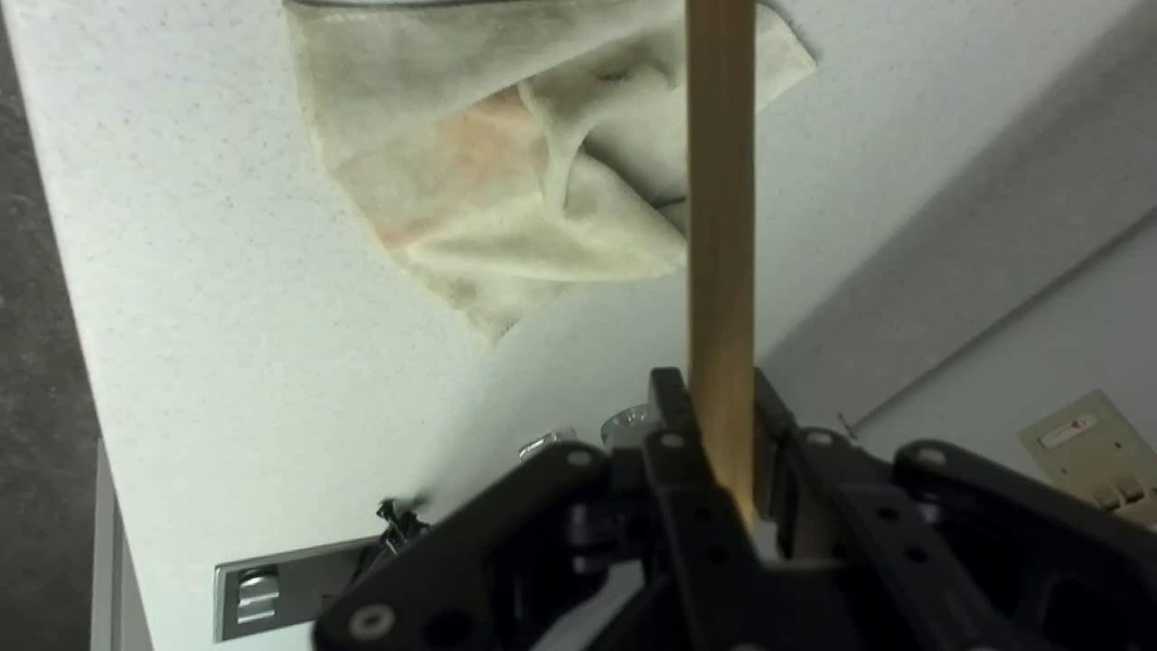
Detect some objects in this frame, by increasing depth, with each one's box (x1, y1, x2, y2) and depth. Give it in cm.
- beige cloth: [287, 0, 814, 342]; 36.4 cm
- beige wall outlet: [1020, 391, 1157, 528]; 50.1 cm

